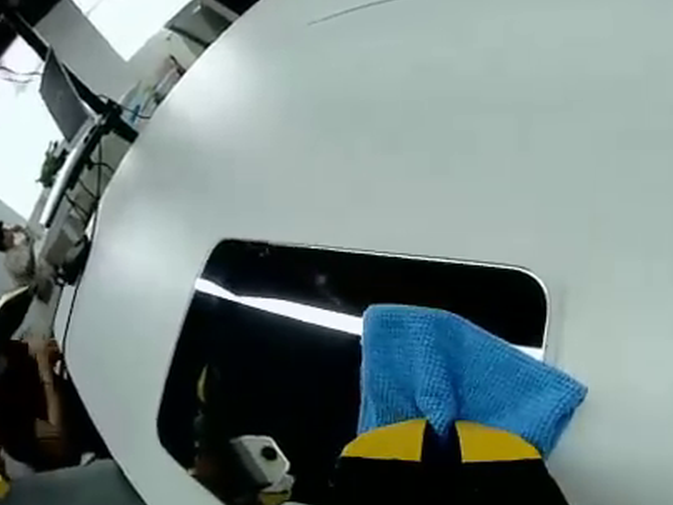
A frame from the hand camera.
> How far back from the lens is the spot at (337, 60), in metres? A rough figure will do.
Roughly 0.32 m
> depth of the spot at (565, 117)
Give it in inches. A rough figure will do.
Roughly 6 in
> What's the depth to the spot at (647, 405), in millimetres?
Roughly 82 mm
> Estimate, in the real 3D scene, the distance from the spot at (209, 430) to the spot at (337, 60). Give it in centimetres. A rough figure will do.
Roughly 33 cm
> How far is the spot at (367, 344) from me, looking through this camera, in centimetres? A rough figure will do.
Roughly 13 cm
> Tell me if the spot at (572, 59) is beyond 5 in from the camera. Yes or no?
Yes
